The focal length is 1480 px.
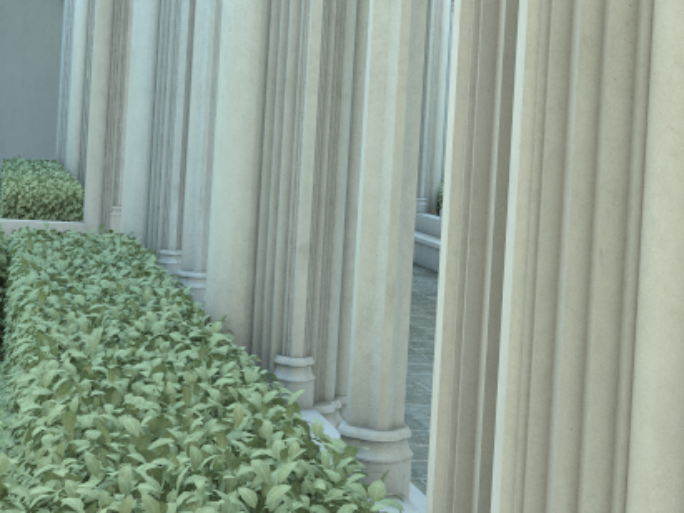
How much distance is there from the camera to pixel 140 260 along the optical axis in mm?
9149

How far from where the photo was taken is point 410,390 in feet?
33.8

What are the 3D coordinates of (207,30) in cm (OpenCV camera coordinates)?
(-86, -144, 932)

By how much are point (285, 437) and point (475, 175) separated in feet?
4.95

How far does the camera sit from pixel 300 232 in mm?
6306

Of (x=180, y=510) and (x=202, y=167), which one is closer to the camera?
(x=180, y=510)

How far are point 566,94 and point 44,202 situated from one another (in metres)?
13.6

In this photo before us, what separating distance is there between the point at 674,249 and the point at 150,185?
854 cm

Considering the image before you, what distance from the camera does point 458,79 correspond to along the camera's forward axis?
3.16 m

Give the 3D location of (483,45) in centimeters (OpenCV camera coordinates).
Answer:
(30, -45, 313)

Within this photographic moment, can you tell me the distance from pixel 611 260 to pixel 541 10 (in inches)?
18.8

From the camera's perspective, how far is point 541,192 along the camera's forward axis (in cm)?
276

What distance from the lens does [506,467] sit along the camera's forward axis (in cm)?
282

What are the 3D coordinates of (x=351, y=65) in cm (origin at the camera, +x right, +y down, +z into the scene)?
(5, -84, 650)

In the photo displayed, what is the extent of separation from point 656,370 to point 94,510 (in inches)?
56.3

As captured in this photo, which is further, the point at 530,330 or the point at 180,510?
the point at 180,510

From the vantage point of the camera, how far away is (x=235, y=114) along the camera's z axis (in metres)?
6.42

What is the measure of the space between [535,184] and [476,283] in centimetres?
46

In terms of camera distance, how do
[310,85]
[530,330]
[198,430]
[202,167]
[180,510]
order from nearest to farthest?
[530,330], [180,510], [198,430], [310,85], [202,167]

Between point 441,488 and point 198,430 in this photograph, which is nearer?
point 441,488

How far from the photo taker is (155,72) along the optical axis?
10.9 meters

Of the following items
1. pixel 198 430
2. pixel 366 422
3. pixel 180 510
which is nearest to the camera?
pixel 180 510

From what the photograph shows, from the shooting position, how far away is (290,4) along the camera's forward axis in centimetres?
629
